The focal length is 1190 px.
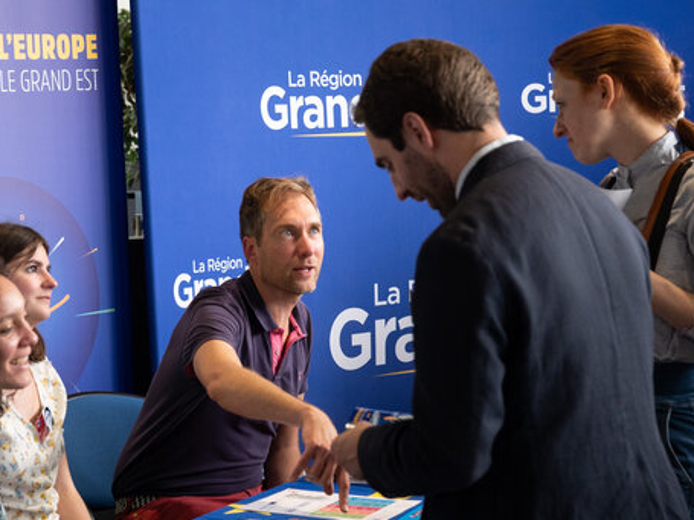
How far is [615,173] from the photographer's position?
9.00ft

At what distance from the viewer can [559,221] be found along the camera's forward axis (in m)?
1.64

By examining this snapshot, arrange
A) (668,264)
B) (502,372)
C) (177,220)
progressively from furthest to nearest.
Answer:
(177,220) → (668,264) → (502,372)

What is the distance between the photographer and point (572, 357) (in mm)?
1609

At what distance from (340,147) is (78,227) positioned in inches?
40.8

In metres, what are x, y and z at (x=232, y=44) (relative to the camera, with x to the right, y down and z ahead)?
(-0.40, -0.75, 4.11)

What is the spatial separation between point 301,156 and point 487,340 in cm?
274

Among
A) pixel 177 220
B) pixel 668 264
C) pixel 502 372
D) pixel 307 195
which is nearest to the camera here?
pixel 502 372

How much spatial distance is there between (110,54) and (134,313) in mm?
1015

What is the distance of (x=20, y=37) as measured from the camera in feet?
14.0

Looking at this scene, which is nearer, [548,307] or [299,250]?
[548,307]

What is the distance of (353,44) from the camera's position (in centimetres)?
426

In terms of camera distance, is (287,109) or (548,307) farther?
(287,109)

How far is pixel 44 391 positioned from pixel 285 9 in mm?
1866

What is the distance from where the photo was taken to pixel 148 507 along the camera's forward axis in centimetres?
279

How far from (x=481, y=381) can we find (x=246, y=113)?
2731 millimetres

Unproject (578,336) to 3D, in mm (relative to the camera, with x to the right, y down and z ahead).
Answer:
(308, 102, 1617)

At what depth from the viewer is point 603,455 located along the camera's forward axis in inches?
64.3

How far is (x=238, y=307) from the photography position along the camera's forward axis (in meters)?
2.89

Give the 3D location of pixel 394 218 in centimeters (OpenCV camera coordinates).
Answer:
(17, -15, 434)

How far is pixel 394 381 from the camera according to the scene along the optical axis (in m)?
4.40

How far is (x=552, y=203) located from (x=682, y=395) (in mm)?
906
